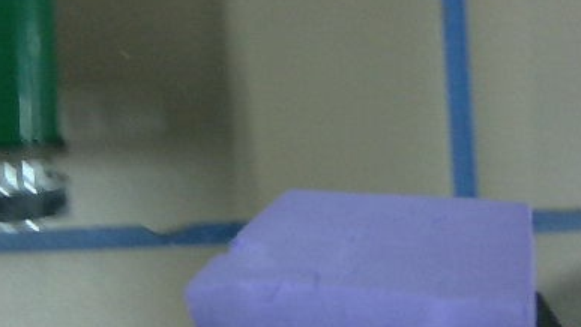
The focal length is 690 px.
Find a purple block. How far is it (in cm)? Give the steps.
Position in the image: (362, 315)
Edges: (192, 315), (533, 315)
Size in the image = 533 − 192 = 341 px
True size ≈ 6.2 cm
Distance from the camera = focal length × true size ÷ size in the image = 690 × 6.2 ÷ 341 = 12.5 cm
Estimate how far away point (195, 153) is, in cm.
29.3
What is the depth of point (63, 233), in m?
0.299
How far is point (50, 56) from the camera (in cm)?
23.6
